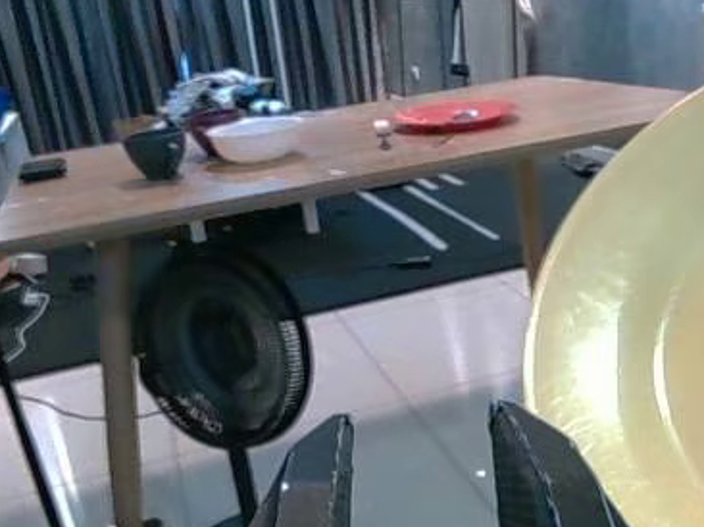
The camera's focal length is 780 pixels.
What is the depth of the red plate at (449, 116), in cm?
119.4
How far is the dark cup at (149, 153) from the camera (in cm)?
105.9
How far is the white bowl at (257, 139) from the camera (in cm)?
116.0
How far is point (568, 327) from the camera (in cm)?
21.7
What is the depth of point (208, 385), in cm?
111.8
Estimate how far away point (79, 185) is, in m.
1.104
